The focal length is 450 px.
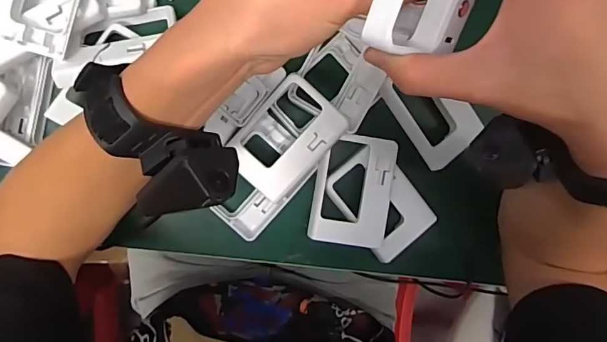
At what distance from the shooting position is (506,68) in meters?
0.188

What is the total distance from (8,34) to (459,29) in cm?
31.1

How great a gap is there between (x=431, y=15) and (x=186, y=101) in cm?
12.5

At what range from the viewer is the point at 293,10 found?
0.182 metres

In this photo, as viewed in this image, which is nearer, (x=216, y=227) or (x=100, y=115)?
(x=100, y=115)

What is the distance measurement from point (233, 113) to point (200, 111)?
14.0 centimetres

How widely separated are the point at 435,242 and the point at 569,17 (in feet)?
0.920

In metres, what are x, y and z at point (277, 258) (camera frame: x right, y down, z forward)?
(-0.024, 0.079, 0.414)

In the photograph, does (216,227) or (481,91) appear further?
(216,227)

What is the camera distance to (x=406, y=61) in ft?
0.644

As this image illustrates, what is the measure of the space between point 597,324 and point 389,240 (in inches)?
6.28

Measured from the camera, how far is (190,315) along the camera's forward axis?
472 mm

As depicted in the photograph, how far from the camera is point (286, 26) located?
185mm

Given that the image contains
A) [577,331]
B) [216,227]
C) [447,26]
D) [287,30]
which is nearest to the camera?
[287,30]

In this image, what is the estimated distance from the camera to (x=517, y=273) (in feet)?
1.245

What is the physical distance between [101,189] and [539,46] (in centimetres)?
23.9

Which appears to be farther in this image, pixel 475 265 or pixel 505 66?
pixel 475 265

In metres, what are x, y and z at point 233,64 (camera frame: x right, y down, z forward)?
(-0.032, -0.049, 0.200)

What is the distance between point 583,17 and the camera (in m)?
0.168

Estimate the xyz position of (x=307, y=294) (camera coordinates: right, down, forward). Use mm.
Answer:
(4, 138, 515)

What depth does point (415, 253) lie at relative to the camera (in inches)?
16.73

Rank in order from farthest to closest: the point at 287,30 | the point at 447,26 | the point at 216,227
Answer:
the point at 216,227 → the point at 447,26 → the point at 287,30

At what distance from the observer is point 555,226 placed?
31.6cm
